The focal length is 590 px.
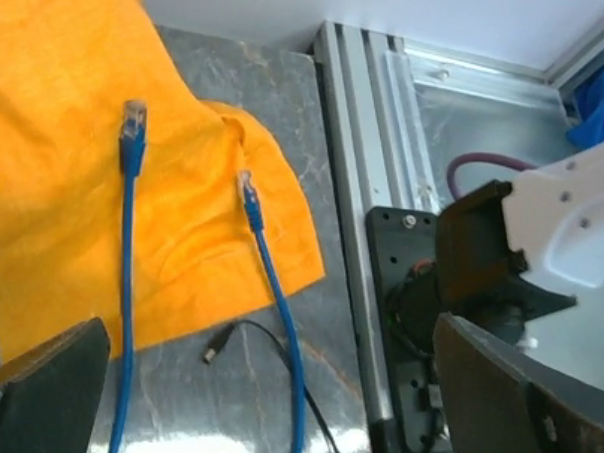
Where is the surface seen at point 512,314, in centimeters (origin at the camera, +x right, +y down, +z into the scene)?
(12.3, 5.2, 34.7)

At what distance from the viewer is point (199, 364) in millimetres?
384

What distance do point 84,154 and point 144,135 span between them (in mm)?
40

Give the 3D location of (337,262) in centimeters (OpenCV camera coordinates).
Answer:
(2.7, 2.9, 46.5)

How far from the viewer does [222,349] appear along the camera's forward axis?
395 millimetres

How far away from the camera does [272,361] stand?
1.330 ft

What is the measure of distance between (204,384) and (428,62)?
0.415 metres

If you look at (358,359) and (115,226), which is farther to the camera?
(358,359)

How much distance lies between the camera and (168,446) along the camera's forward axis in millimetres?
352

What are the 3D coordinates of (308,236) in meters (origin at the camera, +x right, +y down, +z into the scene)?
(0.005, 0.009, 0.452)

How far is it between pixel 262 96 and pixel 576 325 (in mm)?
347

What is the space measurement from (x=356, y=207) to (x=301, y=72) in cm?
14.3

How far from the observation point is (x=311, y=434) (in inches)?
15.43

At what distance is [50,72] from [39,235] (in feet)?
0.275

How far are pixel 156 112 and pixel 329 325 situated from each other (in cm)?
19.9

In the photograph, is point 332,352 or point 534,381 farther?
point 332,352

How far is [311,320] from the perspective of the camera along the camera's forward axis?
432 millimetres

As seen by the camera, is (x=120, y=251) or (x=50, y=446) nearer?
(x=50, y=446)

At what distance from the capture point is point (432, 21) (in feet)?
2.003

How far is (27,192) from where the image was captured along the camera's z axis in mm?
281

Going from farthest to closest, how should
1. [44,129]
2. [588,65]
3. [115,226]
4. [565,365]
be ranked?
[588,65] → [565,365] → [115,226] → [44,129]

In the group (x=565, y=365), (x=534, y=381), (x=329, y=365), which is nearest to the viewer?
(x=534, y=381)

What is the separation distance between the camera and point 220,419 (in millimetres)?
373
